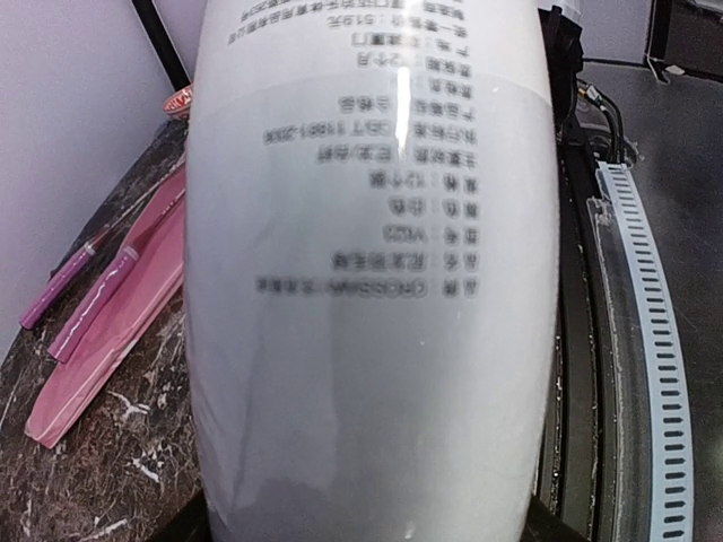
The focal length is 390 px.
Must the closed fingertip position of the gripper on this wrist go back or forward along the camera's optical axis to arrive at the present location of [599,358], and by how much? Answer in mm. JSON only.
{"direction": "forward", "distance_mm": 167}

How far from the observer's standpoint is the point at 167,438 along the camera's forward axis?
0.993ft

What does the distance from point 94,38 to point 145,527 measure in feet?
2.837

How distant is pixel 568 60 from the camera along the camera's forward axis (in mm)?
363

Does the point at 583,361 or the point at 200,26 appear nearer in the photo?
the point at 583,361

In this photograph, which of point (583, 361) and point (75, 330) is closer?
point (583, 361)

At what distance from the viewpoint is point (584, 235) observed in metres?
0.331

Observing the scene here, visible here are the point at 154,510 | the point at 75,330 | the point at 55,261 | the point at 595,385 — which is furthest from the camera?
the point at 55,261

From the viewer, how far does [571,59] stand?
0.361m

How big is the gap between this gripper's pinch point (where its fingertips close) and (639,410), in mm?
254

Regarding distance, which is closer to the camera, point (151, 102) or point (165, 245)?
point (165, 245)

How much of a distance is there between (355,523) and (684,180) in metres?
0.514

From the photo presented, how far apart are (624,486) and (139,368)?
0.446 meters

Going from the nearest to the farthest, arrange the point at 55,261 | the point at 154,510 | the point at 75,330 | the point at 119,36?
the point at 154,510, the point at 75,330, the point at 55,261, the point at 119,36

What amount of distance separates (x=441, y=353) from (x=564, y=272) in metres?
0.322

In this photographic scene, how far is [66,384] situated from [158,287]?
0.535 ft

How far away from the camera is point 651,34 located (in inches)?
18.29

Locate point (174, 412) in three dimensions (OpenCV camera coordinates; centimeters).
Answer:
(-16.5, 13.0, 31.8)

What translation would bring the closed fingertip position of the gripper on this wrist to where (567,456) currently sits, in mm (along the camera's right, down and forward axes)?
(150, 76, 131)

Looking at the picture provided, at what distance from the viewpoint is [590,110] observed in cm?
44.2

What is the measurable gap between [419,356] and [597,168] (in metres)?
0.452

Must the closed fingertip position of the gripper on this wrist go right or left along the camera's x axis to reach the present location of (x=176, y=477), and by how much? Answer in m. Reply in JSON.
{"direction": "left", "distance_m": 0.048}

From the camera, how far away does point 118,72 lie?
0.639 metres

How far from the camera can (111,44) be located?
1.986 feet

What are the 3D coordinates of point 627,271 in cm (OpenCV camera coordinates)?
(25.2, -0.1, 29.4)

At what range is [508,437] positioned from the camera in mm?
53

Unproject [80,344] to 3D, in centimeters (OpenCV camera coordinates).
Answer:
(-32.9, 8.8, 38.6)
